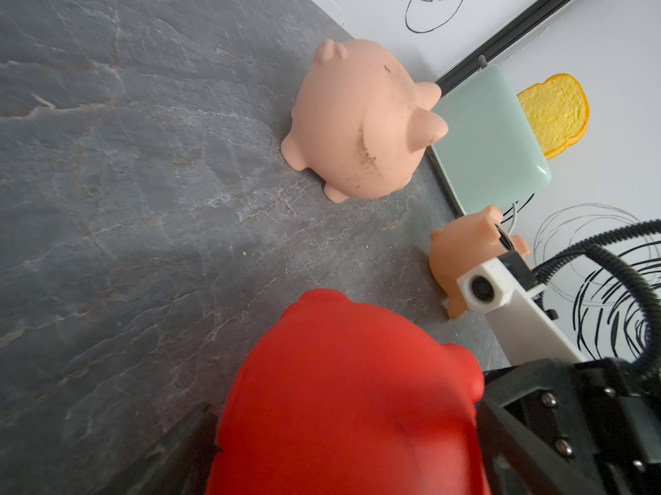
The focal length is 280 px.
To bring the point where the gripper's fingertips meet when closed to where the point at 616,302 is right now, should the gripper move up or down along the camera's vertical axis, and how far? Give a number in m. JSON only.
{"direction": "down", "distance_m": 0.053}

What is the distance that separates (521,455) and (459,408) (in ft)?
0.07

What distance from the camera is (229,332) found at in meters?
0.15

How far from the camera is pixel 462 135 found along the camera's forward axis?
48.9 centimetres

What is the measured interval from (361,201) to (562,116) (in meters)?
0.40

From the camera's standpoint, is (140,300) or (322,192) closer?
(140,300)

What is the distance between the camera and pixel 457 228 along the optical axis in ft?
1.09

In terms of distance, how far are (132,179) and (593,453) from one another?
0.27m

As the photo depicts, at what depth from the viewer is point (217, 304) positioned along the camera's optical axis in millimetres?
152

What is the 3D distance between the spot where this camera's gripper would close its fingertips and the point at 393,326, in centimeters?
3.1

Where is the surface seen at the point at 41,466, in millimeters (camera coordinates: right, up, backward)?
(-93, -66, -94)

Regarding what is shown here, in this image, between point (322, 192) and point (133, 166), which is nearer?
point (133, 166)

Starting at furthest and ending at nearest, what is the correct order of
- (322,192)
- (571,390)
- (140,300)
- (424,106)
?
(322,192) → (424,106) → (571,390) → (140,300)

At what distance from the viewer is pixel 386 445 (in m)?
0.08

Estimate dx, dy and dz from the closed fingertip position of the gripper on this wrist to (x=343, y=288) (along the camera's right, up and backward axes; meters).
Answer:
(0.007, 0.020, -0.136)

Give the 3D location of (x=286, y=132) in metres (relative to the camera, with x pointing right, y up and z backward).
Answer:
(-0.038, 0.095, -0.248)

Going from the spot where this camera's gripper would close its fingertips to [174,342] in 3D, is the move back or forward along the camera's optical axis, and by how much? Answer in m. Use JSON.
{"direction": "forward", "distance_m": 0.037}

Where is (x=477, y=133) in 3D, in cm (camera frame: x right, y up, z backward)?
(25.8, 18.8, -47.4)

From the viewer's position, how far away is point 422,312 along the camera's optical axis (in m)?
0.31

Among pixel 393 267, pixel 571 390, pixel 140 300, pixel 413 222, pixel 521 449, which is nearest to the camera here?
pixel 521 449

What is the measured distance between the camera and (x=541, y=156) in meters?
0.44

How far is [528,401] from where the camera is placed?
0.15 m

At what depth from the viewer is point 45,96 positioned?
131 mm

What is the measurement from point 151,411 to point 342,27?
576 millimetres

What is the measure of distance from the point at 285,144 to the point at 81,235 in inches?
5.85

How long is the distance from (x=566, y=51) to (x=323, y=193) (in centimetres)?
68.1

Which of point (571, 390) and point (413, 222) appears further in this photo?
point (413, 222)
